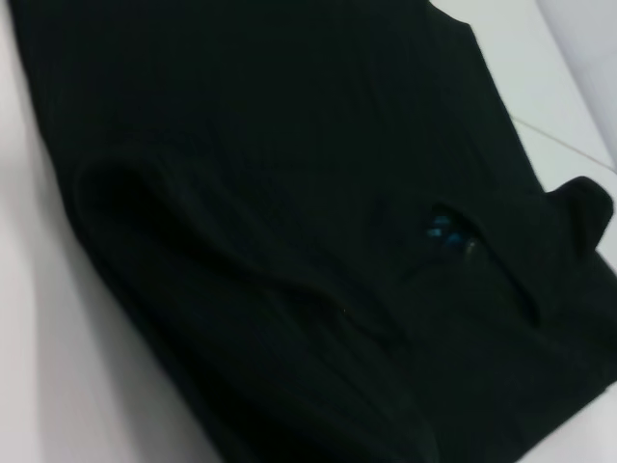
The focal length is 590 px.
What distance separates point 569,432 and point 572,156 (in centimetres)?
41.3

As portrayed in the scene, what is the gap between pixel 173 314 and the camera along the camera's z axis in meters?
0.220

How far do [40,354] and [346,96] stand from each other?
26.9 centimetres

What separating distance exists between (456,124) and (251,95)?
232 millimetres

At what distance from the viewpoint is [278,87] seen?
342 millimetres

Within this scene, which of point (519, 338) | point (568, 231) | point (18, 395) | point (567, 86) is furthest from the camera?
point (567, 86)

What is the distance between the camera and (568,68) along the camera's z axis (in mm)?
902

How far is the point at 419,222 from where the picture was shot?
14.88 inches

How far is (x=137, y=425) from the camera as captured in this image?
195 millimetres

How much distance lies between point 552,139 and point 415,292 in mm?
439

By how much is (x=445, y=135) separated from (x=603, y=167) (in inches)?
17.48

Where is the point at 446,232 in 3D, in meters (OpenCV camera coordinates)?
(0.098, -0.001, 0.397)

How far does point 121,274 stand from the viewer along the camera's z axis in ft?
0.718

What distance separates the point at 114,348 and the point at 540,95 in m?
0.670

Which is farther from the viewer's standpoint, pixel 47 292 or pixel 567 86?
pixel 567 86

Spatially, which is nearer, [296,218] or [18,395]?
[18,395]

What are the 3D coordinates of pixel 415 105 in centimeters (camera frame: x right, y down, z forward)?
(8.8, -10.0, 45.6)

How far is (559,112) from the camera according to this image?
0.760 m

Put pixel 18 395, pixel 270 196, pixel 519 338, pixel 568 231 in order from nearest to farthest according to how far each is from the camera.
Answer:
pixel 18 395, pixel 270 196, pixel 519 338, pixel 568 231

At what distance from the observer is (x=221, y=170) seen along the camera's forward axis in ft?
0.930

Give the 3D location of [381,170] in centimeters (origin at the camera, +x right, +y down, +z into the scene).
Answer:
(5.1, -4.2, 38.0)

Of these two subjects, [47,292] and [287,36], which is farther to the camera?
[287,36]

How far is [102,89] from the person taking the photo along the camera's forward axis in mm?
249
